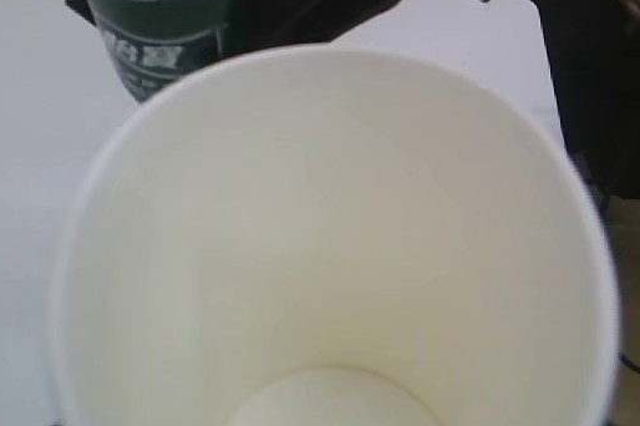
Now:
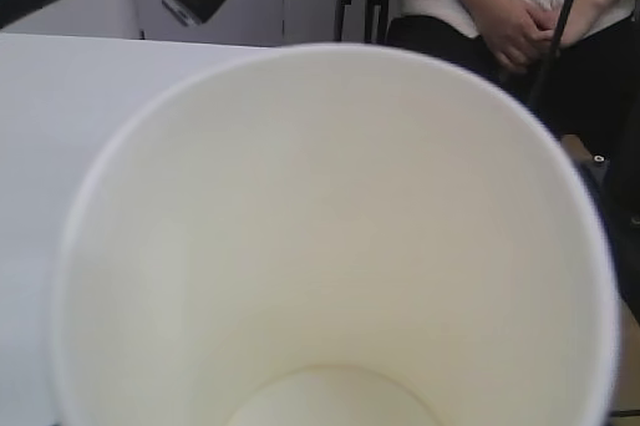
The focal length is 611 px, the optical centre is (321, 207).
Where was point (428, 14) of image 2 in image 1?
out of view
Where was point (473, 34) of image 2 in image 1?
out of view
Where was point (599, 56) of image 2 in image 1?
out of view
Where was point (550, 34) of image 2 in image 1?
out of view
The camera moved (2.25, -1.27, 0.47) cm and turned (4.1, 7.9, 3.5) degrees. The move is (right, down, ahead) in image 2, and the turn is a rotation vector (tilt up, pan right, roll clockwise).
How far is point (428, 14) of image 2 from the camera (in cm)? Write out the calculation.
Same point in image 1: out of view, so can't triangulate
Depth ≈ 106.1 cm
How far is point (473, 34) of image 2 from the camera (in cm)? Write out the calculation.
Same point in image 1: out of view, so can't triangulate
Depth ≈ 102.9 cm
